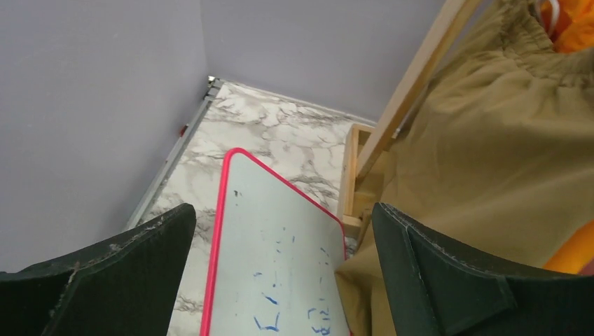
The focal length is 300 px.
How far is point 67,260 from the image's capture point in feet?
0.26

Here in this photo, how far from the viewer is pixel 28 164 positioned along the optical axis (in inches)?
12.10

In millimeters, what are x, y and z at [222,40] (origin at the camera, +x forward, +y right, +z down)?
(643, -165, -281)

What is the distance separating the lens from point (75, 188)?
1.261 ft

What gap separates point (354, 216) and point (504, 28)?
345 mm

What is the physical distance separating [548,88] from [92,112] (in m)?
0.47

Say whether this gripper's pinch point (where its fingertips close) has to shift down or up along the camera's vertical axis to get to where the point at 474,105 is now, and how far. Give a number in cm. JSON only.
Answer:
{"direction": "up", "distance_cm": 8.0}

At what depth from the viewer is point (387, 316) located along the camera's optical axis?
38.9cm

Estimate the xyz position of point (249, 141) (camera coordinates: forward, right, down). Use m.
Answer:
(0.644, -0.108, -0.064)

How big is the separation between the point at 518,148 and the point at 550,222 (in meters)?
0.06

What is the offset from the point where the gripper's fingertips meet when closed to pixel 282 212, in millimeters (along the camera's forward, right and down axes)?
(216, -13, 30)

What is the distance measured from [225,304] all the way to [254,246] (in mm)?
66

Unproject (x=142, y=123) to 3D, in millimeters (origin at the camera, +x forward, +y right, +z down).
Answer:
(495, -259, -79)

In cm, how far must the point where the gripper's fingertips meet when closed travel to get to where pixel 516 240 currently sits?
18.0

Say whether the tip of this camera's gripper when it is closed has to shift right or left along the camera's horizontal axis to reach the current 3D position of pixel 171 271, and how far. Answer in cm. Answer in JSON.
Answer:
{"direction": "left", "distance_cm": 4.4}

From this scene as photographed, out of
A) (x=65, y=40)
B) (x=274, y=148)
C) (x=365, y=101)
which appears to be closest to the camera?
(x=65, y=40)

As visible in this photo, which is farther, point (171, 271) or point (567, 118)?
point (567, 118)

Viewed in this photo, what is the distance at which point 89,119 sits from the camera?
373mm

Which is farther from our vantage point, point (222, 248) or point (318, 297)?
point (318, 297)

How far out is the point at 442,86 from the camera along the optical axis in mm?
352

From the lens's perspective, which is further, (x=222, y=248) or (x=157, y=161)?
(x=157, y=161)

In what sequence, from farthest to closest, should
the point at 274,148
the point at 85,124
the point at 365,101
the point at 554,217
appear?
the point at 365,101
the point at 274,148
the point at 85,124
the point at 554,217

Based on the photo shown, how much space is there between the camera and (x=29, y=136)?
298 millimetres

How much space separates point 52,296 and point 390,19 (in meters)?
0.60

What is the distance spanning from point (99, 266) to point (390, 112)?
435 mm

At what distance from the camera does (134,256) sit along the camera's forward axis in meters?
0.09

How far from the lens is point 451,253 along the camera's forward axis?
8.4cm
